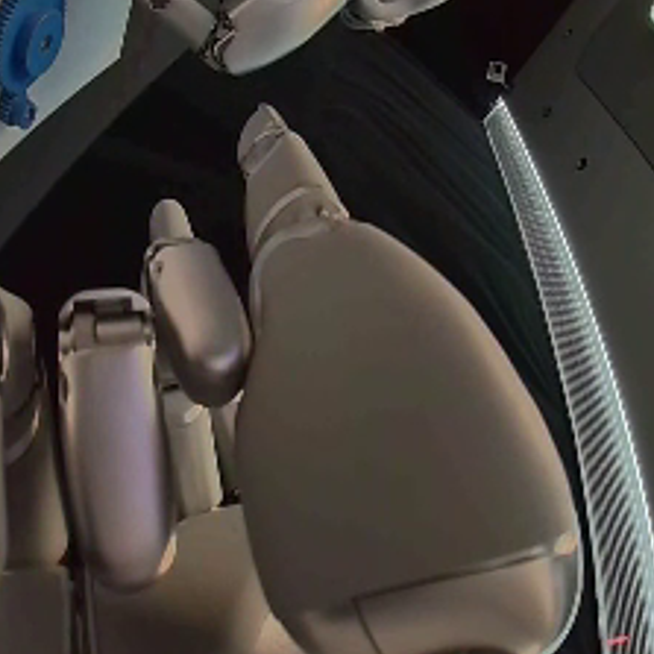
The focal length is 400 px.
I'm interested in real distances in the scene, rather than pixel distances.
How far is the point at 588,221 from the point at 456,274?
3.013 feet

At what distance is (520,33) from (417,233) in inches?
88.08

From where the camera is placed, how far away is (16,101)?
0.172 meters

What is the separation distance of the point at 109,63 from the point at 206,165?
59.9 centimetres

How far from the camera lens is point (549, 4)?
7.693ft

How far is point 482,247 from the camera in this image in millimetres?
1657

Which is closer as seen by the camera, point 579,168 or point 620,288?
point 620,288

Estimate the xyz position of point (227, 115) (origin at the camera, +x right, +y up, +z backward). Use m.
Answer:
(-0.271, 0.463, -0.989)

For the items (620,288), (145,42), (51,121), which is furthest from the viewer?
(620,288)

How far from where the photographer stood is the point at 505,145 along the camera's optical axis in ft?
8.293

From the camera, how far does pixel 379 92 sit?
1.772 metres

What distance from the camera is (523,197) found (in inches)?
86.54

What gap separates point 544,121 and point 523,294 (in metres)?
1.176

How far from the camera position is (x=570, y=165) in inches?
75.08

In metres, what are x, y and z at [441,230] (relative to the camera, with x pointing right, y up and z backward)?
(0.443, 0.290, -1.466)

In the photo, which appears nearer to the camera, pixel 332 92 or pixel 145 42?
pixel 145 42

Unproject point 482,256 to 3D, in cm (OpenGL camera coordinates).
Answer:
(66.7, 22.9, -160.9)

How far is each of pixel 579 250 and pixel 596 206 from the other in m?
0.207

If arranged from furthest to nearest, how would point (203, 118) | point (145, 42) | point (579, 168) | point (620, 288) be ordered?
point (579, 168), point (620, 288), point (203, 118), point (145, 42)

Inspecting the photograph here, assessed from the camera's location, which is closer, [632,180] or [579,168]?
[632,180]

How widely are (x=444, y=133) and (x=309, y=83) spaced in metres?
1.032

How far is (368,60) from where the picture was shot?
1.923 metres

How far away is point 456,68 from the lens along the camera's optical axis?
2633 millimetres
